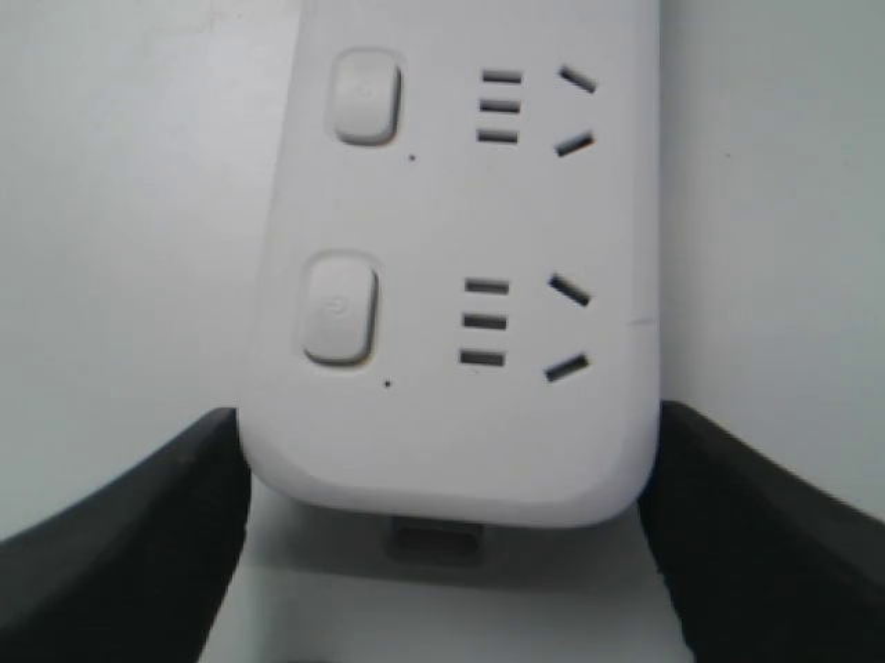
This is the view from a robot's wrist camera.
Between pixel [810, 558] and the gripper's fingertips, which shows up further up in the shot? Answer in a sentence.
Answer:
In the shot, the gripper's fingertips appear further up.
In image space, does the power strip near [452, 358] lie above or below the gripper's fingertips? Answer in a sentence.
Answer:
In the image, the power strip near [452, 358] is above the gripper's fingertips.
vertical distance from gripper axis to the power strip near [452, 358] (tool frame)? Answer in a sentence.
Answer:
The up/down offset of the power strip from the tool axis, in the tool frame, is 2.6 cm up.
